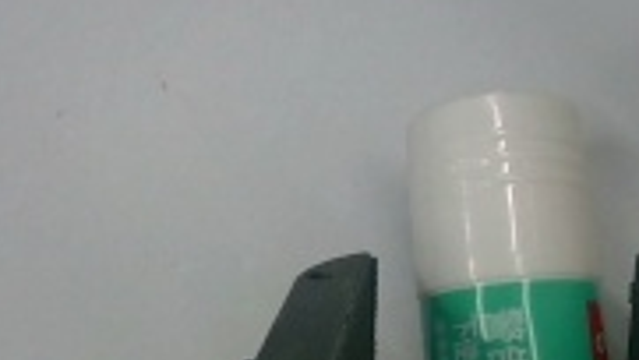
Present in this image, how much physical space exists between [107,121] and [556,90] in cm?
8.3

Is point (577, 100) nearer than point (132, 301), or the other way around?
point (577, 100)

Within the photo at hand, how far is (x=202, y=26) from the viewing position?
0.150 m

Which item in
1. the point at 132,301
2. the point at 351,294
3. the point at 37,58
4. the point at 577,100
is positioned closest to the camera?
the point at 351,294

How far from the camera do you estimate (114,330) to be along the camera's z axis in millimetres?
142

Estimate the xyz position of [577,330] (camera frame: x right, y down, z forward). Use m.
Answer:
(0.031, 0.018, 0.088)

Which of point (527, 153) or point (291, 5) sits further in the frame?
point (291, 5)

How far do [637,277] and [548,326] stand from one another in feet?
0.041

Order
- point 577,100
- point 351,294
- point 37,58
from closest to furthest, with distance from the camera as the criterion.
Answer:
point 351,294 → point 577,100 → point 37,58

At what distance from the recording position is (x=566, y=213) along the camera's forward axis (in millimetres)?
95

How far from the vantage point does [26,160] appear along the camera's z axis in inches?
6.19

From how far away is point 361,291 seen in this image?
3.46 inches

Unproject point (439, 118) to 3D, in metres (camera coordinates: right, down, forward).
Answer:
(0.017, -0.008, 0.105)

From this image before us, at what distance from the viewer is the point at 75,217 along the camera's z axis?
0.493ft

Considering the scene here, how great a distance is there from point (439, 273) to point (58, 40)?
0.322 ft

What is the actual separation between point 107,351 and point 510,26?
0.090 meters

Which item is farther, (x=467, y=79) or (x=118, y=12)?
(x=118, y=12)

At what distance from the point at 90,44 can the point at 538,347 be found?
4.23 inches

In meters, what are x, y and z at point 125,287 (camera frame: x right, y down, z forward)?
(-0.034, 0.020, 0.143)

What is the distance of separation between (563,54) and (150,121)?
75mm

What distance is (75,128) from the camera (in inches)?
6.09

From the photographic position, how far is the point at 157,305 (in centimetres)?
14.0

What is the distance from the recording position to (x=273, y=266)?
0.133 m
